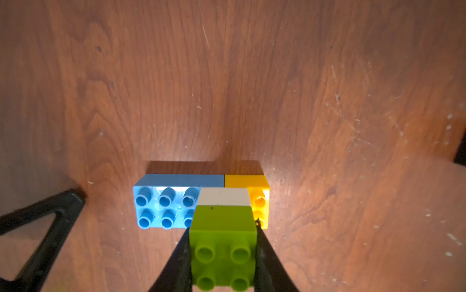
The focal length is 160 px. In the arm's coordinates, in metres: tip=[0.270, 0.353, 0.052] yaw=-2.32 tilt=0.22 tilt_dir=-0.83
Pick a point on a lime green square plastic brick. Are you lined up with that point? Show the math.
Lime green square plastic brick: pixel (223, 244)
Where the gripper would land: (228, 238)
Offset right in the picture ≈ -0.003 m
Offset up in the picture ≈ 0.015 m (as if seen from straight overhead; perspective puts the point's pixel below the landing spot)
Picture right, in the arm's axes = (cos(yaw), sin(yaw)) = (cos(-2.32), sin(-2.32)) = (-0.681, -0.732)
Picture up, in the arm's axes = (-sin(yaw), cos(yaw)) = (0.732, -0.681)
Move = offset right × picture right + offset up × picture up = -0.003 × (-0.681, -0.732) + 0.015 × (0.732, -0.681) = (0.013, -0.008) m
New position = tip + move = (0.270, 0.353) + (0.013, -0.008) = (0.283, 0.345) m
Distance to move = √(0.013² + (-0.008)²) = 0.015 m
Lined up (within 0.02 m)? 0.015 < 0.02, so yes
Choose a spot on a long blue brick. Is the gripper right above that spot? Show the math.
Long blue brick: pixel (161, 202)
Where the gripper would land: (228, 238)
Offset right in the picture ≈ -0.046 m
Offset up in the picture ≈ 0.009 m
Picture right, in the arm's axes = (cos(yaw), sin(yaw)) = (cos(-2.32), sin(-2.32)) = (-0.681, -0.732)
Picture up, in the arm's axes = (-sin(yaw), cos(yaw)) = (0.732, -0.681)
Move = offset right × picture right + offset up × picture up = -0.046 × (-0.681, -0.732) + 0.009 × (0.732, -0.681) = (0.038, 0.028) m
New position = tip + move = (0.270, 0.353) + (0.038, 0.028) = (0.308, 0.381) m
Distance to move = √(0.038² + 0.028²) = 0.047 m
Lined up (within 0.02 m)? 0.047 ≥ 0.02, so no
